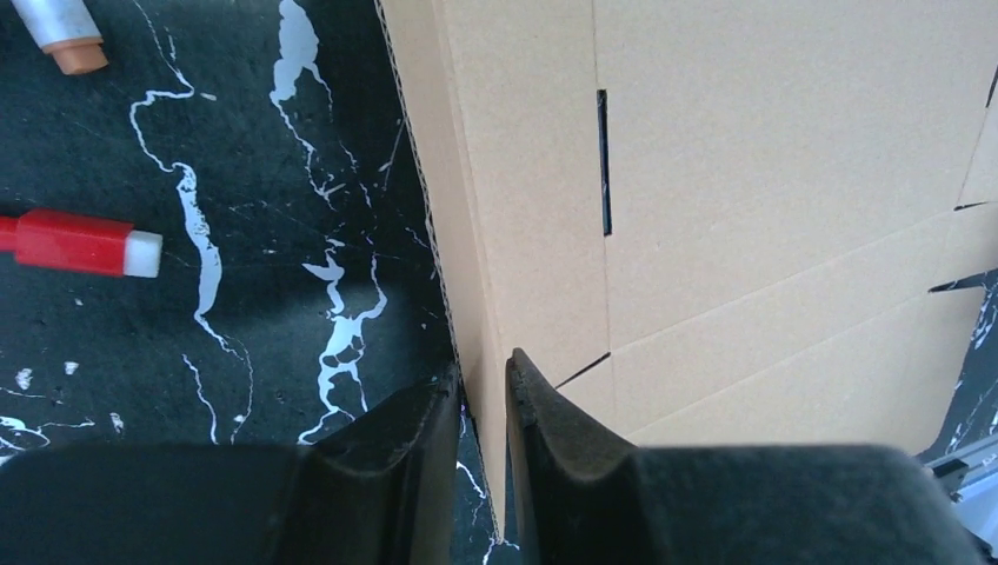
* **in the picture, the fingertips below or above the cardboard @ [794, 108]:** below
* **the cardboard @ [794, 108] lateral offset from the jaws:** right: 140 millimetres
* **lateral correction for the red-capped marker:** left
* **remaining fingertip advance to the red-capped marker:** 12 millimetres
